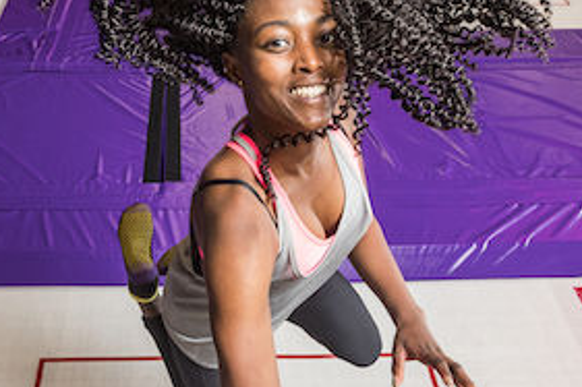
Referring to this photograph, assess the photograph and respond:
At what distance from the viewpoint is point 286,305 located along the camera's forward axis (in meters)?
1.23

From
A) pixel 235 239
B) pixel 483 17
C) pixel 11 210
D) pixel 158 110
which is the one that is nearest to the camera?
pixel 235 239

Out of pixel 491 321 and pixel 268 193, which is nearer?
pixel 268 193

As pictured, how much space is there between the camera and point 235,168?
3.20ft

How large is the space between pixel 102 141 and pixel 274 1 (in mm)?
1375

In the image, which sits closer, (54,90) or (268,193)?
(268,193)

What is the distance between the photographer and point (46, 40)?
2481 millimetres

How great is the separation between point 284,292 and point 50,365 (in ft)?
3.00

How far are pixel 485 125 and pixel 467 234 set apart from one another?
0.52 metres

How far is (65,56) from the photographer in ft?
7.92

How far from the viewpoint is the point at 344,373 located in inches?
71.4

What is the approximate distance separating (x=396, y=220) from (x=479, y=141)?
0.51 meters

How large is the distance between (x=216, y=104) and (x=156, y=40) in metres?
1.20

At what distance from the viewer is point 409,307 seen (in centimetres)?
138

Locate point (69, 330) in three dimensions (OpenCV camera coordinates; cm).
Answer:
(-65, 40, 181)

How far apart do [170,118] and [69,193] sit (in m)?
0.49

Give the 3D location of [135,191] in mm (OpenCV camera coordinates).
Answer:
(-504, -8, 1964)

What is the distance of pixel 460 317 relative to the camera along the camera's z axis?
6.52ft

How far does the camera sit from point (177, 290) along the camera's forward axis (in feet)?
4.00

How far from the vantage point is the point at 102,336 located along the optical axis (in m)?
1.80

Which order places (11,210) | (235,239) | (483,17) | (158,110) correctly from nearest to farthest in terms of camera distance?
(235,239), (483,17), (11,210), (158,110)

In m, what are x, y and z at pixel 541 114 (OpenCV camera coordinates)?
(0.92, -0.30, 2.42)

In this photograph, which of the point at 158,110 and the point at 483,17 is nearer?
the point at 483,17
